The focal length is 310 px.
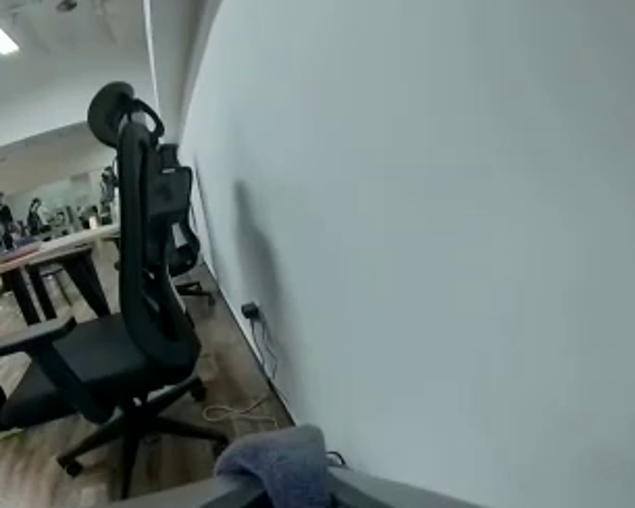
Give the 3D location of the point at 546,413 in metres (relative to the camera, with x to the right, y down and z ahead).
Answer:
(0.169, 0.107, 0.181)

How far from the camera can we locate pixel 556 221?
0.172 m

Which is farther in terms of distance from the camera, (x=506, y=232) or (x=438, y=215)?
(x=438, y=215)

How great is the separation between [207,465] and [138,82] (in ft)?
15.424

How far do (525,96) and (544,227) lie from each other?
0.084m

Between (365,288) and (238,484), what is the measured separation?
335 millimetres

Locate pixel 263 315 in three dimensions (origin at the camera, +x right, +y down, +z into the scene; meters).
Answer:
(-0.185, 0.207, 1.045)

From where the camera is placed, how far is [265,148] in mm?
665

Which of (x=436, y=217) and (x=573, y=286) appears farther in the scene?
(x=436, y=217)

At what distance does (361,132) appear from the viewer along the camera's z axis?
34.8cm

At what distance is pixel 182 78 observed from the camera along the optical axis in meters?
1.621

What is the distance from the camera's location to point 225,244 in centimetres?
148.6

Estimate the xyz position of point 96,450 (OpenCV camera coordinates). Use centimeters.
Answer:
(-87.4, 74.3, 91.0)

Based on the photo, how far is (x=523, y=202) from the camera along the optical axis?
19.3cm

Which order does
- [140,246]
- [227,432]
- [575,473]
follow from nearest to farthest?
[575,473]
[140,246]
[227,432]

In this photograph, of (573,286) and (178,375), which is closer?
(573,286)

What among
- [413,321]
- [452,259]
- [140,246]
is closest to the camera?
[452,259]

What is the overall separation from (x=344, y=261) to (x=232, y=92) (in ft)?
2.167

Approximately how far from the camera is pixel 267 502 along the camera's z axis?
0.241ft

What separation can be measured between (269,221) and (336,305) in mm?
336

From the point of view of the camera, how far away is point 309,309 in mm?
616

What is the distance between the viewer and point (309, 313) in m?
0.620

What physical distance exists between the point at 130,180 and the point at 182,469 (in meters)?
0.914
